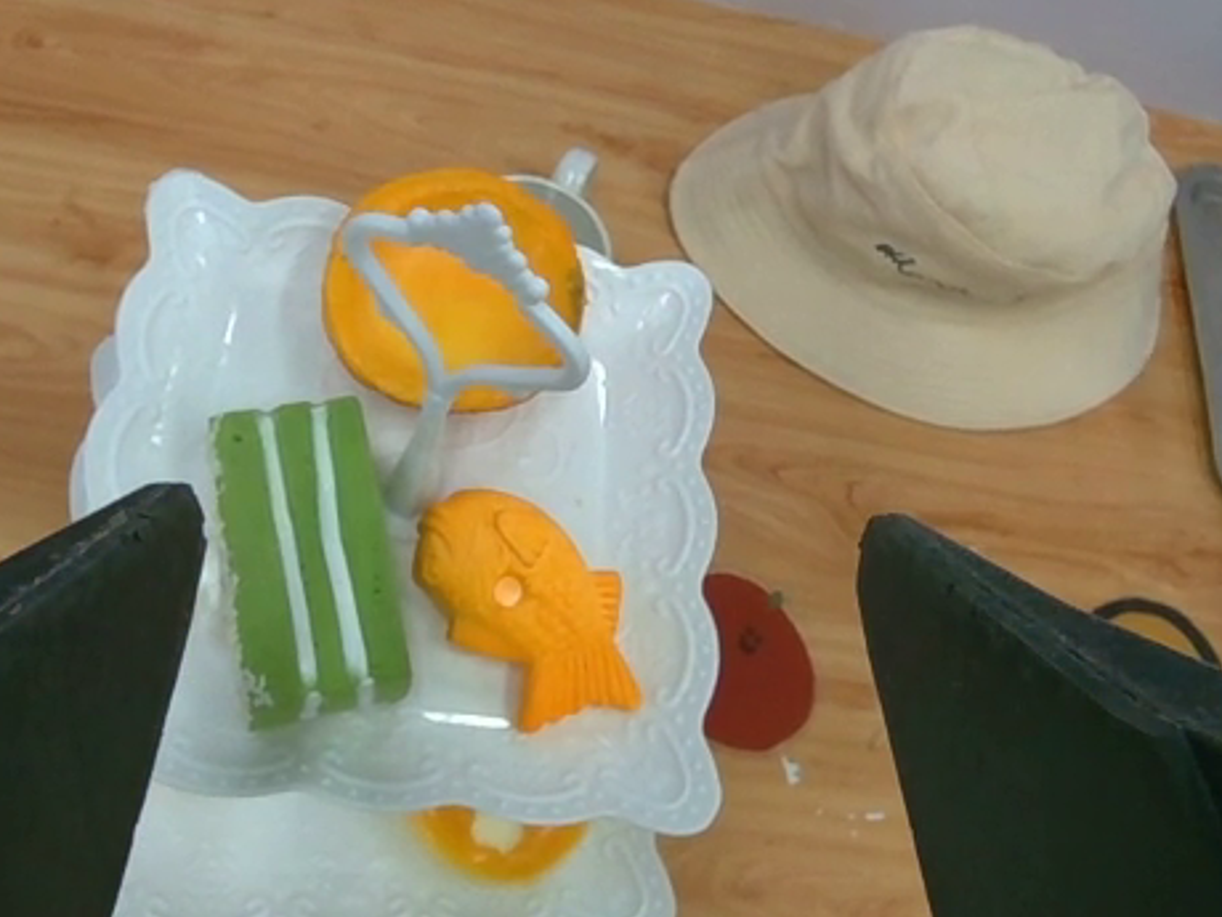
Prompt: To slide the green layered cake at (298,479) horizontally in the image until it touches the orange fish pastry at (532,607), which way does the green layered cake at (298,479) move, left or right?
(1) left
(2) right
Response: 2

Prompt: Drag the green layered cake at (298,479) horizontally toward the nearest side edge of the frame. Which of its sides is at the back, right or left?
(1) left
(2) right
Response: 2

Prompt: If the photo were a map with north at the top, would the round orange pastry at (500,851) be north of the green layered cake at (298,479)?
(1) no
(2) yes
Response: 1

